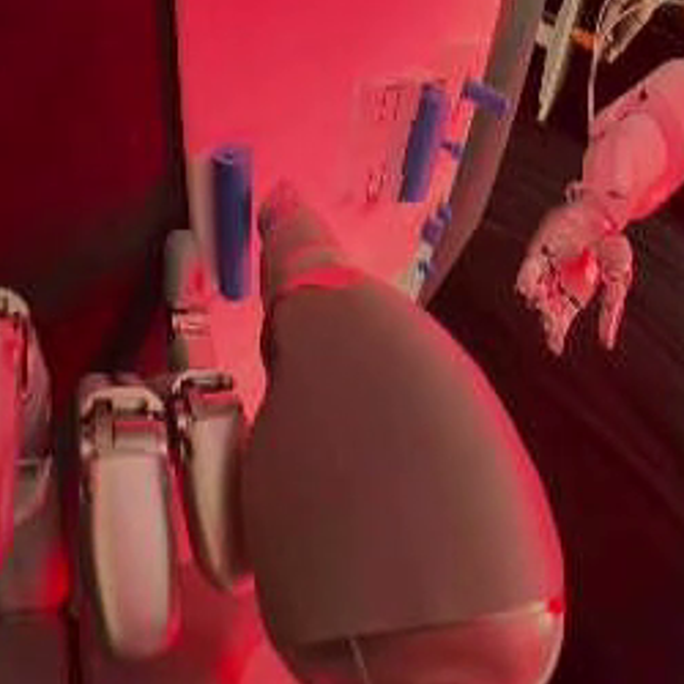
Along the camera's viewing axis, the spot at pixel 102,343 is 119 millimetres out.
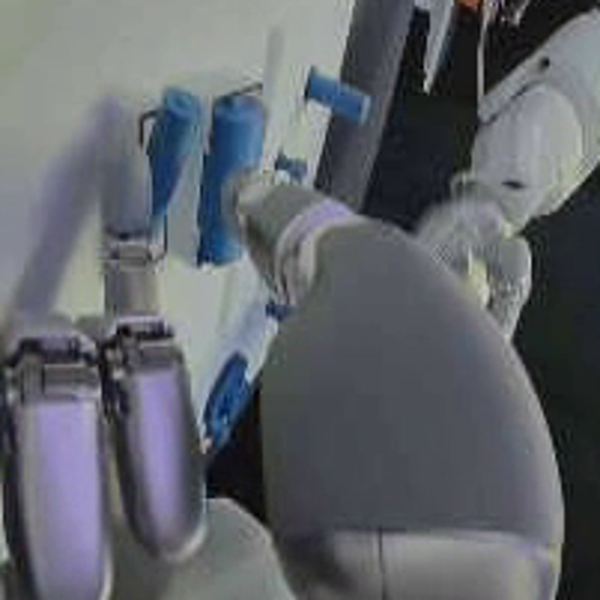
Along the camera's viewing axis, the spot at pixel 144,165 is 147 millimetres out.
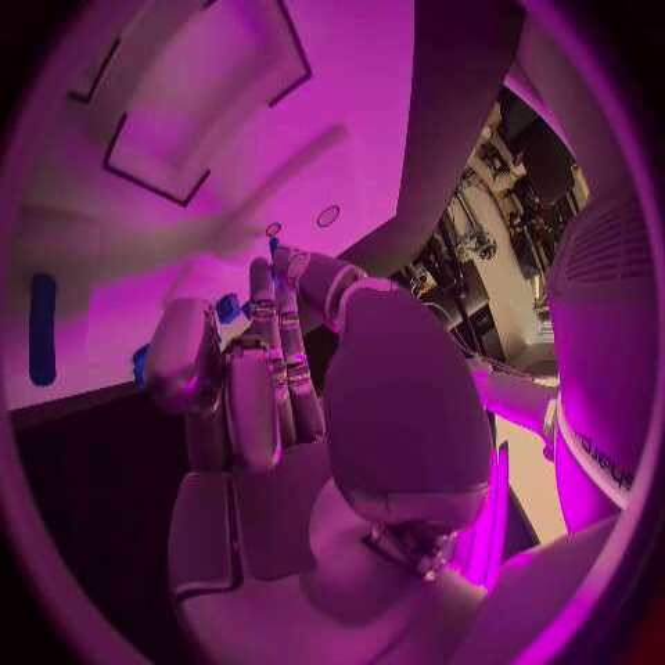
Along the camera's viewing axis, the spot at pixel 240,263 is 144 millimetres out.
